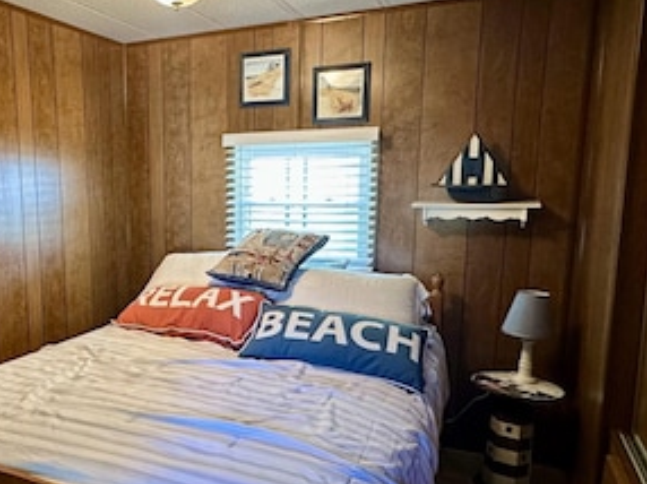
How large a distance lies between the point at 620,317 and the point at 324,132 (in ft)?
5.59

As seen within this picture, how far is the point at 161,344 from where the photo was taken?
8.60ft

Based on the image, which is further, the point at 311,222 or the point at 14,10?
the point at 311,222

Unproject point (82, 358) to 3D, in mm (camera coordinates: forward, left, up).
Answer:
(2320, 1061, -513)

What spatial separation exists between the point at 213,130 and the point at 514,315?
1.92 meters

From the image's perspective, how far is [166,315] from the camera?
9.34 feet

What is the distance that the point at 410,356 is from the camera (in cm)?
243

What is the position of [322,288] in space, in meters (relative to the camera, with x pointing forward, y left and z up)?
(2.97, 0.04, -0.24)

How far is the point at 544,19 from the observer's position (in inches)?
122

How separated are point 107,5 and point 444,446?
117 inches

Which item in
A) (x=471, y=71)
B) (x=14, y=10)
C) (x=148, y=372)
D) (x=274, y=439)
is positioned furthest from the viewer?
(x=471, y=71)

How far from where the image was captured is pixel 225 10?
10.0 feet

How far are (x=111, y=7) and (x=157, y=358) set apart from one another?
1.83 meters

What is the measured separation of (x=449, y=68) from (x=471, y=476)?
2.05 m

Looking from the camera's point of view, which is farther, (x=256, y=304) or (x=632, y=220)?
(x=256, y=304)

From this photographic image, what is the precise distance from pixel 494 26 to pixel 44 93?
2.32 m

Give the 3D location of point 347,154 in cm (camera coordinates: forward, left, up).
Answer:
(338, -9, 48)

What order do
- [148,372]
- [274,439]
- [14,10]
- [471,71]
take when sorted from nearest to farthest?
[274,439], [148,372], [14,10], [471,71]

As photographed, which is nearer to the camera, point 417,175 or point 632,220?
point 632,220

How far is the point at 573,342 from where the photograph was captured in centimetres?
306

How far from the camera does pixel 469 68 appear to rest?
10.4 ft

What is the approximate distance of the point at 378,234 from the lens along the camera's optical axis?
334cm

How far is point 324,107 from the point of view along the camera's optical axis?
334 cm
